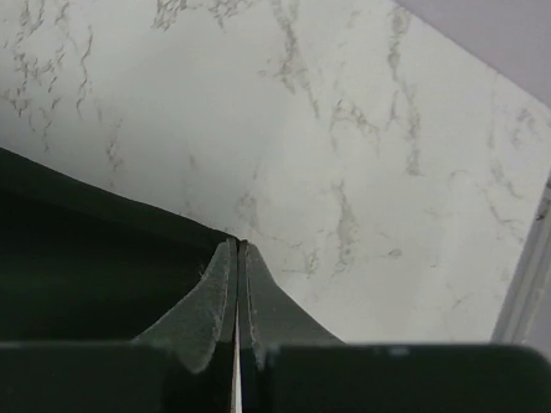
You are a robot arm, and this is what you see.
Now determine: pixel (392, 396) or pixel (396, 140), which is farther from the camera? Tell me briefly. -> pixel (396, 140)
Depth of pixel (232, 129) from the viewer? Tell me briefly. -> Maybe 37.2cm.
Range to pixel (391, 264)? Tell me briefly. -> Close to 40.6cm.
What's the depth of pixel (180, 206) in this frame? Tell me briefly. -> Its depth is about 35.5cm.
Range to pixel (284, 6)? Tell me briefly. -> I'd say 39.4cm.
Tell me how far into the scene pixel (346, 177) sits, measured from the camera. Tell me briefly. -> Pixel (346, 177) sits about 39.9cm away.
How far is it from pixel (284, 6) over to pixel (392, 396)? Tell me briefly. -> Roughly 40.2cm in a straight line.
